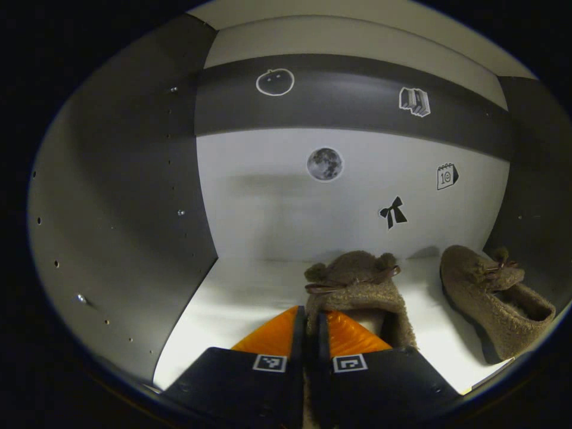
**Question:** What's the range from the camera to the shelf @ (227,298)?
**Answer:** 20.3 cm

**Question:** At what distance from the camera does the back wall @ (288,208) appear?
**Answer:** 23.1 cm

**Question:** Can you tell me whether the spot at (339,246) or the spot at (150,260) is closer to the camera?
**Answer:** the spot at (150,260)

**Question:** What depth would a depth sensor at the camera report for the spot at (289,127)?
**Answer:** 18.7 cm

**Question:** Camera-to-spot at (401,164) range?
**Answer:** 18.2 cm

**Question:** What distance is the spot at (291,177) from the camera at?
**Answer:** 21.3 cm

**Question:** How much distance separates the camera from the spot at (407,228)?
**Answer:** 21.6 cm

